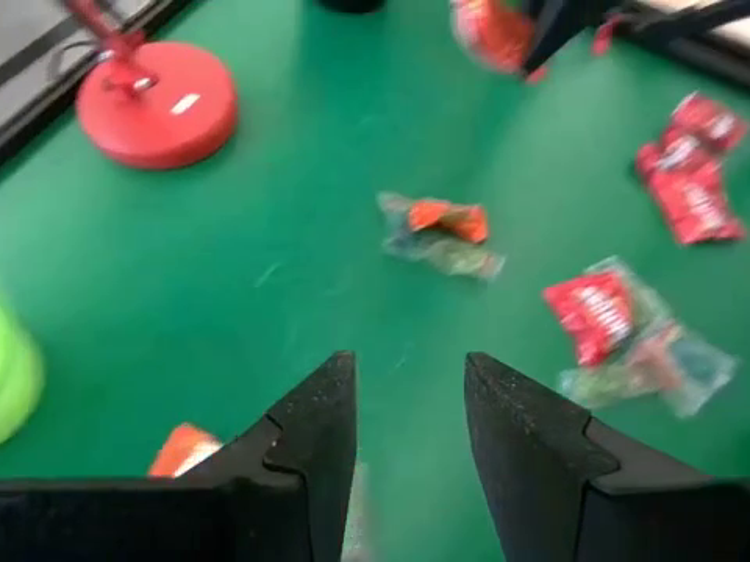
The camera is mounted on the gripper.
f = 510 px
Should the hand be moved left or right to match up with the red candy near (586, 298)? Right.
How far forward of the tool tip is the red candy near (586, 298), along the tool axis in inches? 12.8 inches.
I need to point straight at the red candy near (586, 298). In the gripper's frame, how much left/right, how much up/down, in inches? Right by 7.3 inches, down by 4.3 inches.
